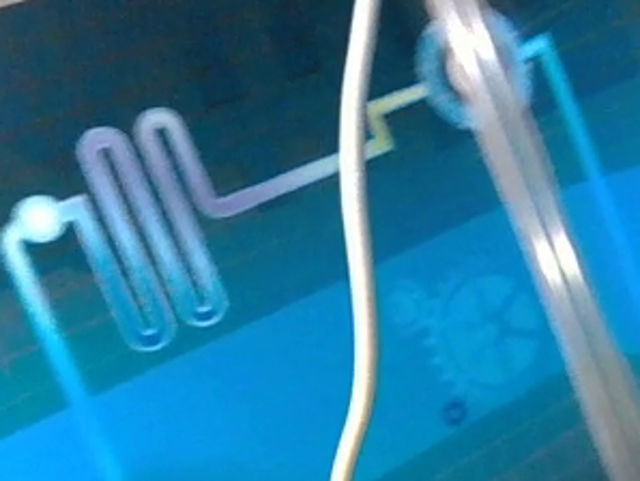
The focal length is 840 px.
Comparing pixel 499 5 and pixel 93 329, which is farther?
pixel 499 5

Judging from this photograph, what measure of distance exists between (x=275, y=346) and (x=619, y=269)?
0.358 meters

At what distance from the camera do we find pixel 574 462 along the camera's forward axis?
895 millimetres

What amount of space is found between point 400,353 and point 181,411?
22.5 centimetres

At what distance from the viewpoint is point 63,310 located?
2.365 feet

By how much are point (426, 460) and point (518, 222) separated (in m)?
0.270

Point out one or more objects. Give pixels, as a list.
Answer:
- white cable (357, 293)

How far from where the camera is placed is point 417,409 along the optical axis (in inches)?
32.84

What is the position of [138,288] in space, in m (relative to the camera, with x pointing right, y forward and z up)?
(-0.161, 0.747, -0.043)

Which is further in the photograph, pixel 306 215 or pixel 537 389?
pixel 537 389

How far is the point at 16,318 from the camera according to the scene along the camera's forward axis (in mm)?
706

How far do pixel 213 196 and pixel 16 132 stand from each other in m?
0.179

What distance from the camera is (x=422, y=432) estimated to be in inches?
32.76

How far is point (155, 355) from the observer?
74.6cm

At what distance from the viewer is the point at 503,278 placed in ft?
2.916

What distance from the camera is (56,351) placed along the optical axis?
2.347ft

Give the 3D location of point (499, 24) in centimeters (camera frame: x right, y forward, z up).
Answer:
(18.4, 87.1, 22.1)

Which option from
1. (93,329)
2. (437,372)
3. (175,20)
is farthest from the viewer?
(437,372)
